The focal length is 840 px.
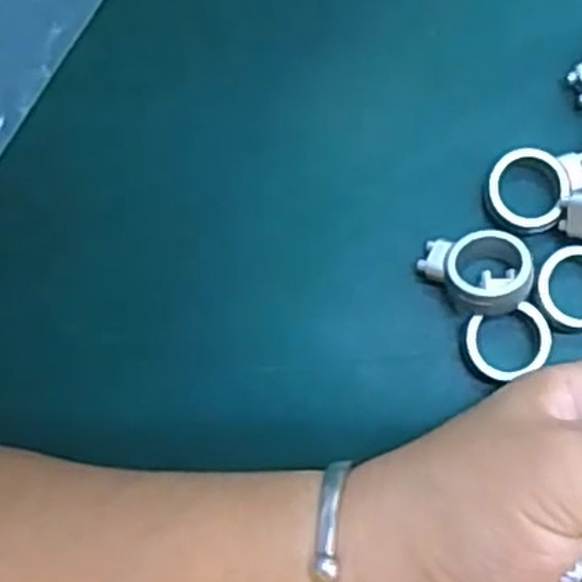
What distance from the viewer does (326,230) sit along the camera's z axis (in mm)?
272

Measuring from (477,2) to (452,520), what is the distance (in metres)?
0.173

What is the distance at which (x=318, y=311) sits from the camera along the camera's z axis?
26.9 cm

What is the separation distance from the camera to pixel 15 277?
10.99 inches

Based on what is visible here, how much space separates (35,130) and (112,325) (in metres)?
0.068

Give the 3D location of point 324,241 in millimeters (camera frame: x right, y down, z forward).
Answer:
(11, -16, 272)

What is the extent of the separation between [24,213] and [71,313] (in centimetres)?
3.5

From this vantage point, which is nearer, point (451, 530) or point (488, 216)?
point (451, 530)

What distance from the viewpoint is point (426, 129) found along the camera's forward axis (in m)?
0.270

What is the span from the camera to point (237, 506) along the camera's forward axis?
0.696ft

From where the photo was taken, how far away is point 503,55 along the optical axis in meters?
0.272

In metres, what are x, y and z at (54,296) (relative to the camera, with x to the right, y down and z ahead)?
(-0.075, 0.001, 0.279)

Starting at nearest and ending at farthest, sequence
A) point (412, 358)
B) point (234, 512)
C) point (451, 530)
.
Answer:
point (451, 530), point (234, 512), point (412, 358)

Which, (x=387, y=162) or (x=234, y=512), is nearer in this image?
(x=234, y=512)

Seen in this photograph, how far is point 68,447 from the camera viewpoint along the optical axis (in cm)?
27.5

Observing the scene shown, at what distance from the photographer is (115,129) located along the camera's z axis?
28.0cm

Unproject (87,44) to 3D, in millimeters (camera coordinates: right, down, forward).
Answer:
(-65, -80, 280)

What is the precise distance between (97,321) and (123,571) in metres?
0.094

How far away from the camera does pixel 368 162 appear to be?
27.1 centimetres

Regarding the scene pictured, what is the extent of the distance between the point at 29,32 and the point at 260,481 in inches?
6.42

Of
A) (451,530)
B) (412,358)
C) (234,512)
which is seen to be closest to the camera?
(451,530)

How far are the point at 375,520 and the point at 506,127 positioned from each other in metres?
0.137

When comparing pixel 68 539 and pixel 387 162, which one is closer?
pixel 68 539
